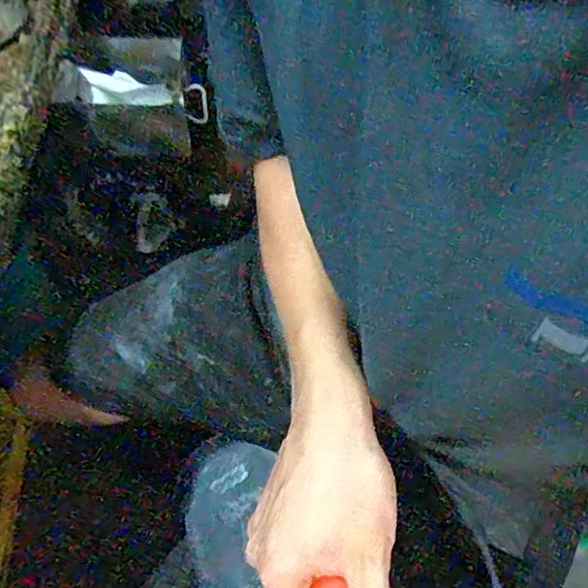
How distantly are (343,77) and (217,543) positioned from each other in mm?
330

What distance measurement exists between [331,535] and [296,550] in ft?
0.064

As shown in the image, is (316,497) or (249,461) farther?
(249,461)

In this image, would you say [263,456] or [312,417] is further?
[263,456]

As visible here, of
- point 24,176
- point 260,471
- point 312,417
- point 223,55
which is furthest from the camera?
point 223,55

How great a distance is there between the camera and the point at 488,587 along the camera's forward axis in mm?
290

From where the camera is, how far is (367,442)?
30.8cm

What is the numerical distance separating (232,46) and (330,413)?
63.6cm

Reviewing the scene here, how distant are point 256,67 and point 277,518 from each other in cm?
68.0

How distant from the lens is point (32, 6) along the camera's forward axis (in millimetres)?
654

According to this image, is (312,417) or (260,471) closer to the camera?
(312,417)

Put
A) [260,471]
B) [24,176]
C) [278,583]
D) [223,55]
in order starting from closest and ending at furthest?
[278,583], [260,471], [24,176], [223,55]

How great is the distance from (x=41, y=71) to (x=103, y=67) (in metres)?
0.150

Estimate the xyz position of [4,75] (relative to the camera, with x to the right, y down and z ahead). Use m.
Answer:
(-0.302, -0.229, 0.590)

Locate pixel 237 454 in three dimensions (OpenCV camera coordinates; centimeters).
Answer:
(-4.4, 13.0, 44.7)

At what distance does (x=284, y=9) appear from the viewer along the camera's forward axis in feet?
0.931

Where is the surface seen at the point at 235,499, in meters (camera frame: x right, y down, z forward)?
(-0.044, 0.158, 0.426)

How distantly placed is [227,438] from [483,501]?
8.67 inches

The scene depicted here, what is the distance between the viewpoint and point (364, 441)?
309 millimetres

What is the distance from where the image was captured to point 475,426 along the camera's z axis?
317 mm

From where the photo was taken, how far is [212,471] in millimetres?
442

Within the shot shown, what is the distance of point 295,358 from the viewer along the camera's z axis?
356mm

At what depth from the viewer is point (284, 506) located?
302mm
